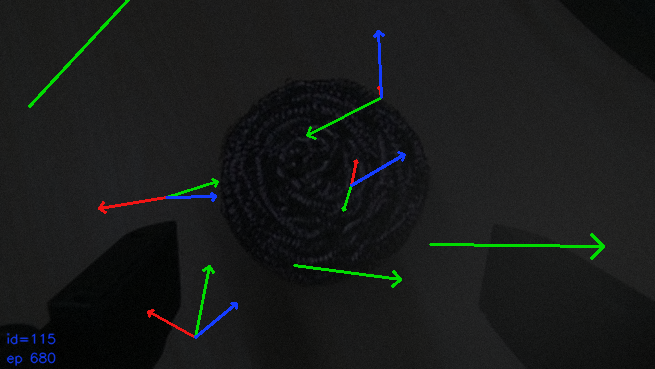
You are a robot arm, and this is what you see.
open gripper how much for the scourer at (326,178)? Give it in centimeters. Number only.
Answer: 5.5
